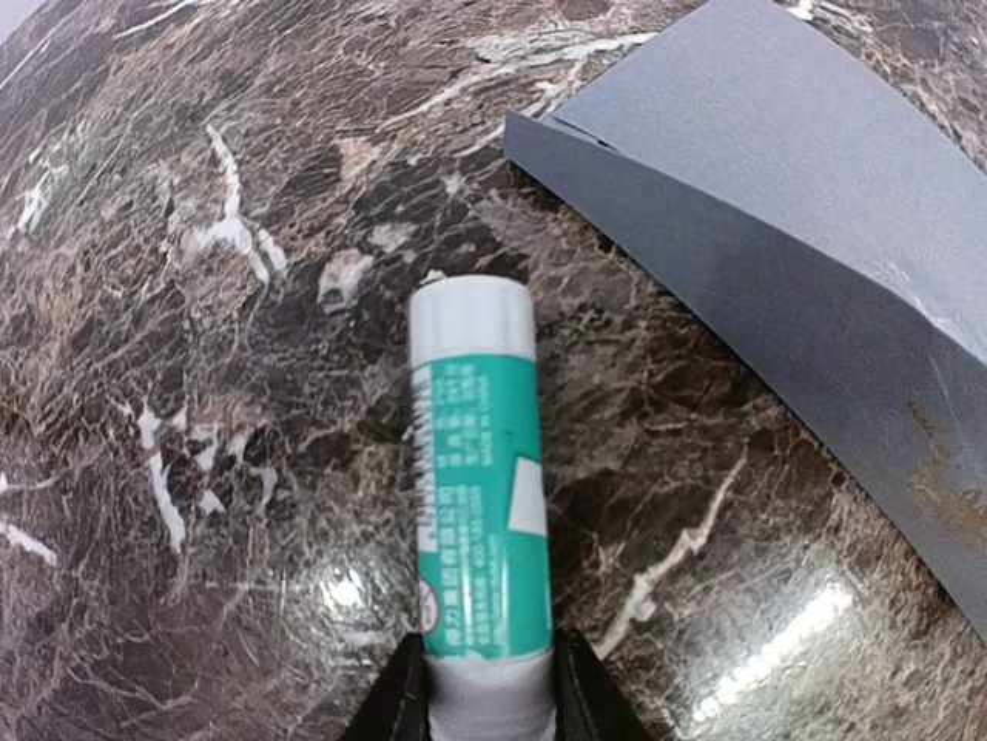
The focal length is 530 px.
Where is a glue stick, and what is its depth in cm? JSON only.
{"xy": [485, 590], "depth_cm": 7.9}
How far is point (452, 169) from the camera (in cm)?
12.5
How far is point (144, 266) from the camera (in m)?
0.134
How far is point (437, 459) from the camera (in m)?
0.086
